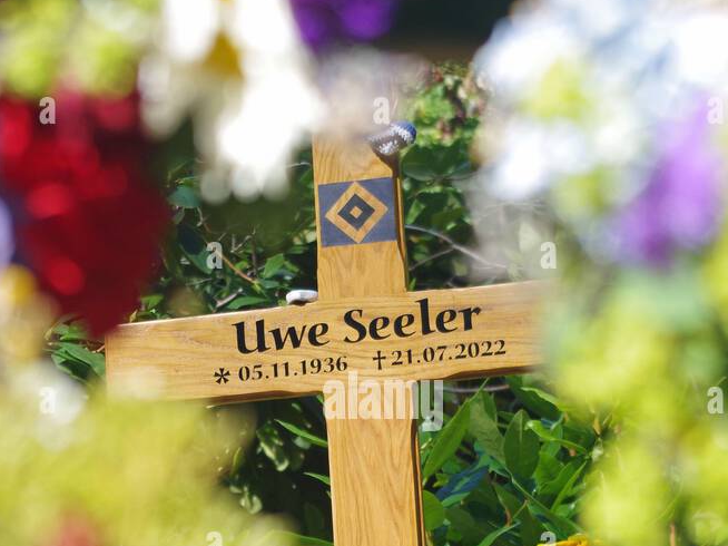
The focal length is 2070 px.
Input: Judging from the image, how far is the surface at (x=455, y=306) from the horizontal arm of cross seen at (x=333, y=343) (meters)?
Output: 0.16
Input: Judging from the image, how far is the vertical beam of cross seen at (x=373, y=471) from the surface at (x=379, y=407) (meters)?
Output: 0.09
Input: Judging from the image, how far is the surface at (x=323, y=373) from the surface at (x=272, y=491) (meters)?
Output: 0.66
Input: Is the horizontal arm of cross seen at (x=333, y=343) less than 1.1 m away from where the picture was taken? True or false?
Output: False.
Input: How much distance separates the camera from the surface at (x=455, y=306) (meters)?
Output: 2.55
